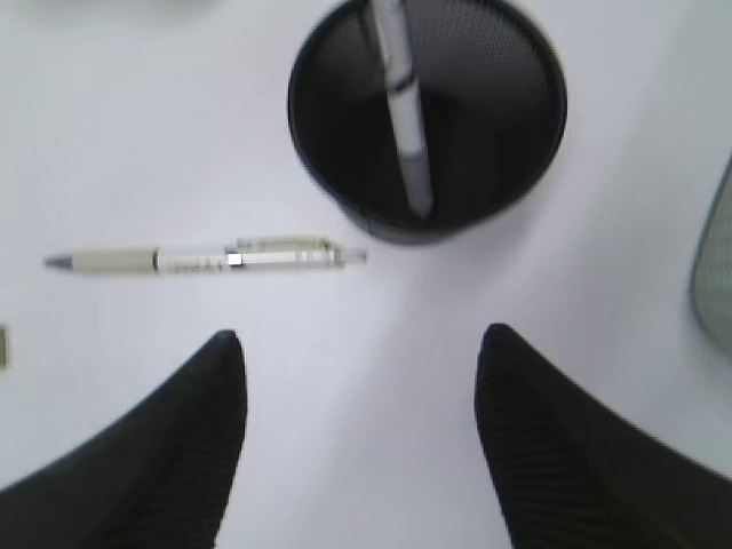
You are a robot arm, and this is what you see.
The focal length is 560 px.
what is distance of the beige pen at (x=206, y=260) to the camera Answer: Looks like 25.8 cm.
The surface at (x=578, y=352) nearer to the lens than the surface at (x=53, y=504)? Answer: Nope
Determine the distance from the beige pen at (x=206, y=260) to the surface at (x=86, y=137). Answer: 8.1 cm
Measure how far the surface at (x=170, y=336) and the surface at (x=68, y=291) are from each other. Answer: The distance is about 5.2 cm.
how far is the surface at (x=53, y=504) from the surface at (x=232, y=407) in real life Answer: 4.8 cm
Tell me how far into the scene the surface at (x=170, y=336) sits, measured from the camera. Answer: Roughly 25.9 cm from the viewpoint.
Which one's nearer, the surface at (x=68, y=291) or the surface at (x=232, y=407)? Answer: That's the surface at (x=232, y=407).
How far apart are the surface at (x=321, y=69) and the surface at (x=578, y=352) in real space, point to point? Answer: I'd say 16.5 cm.
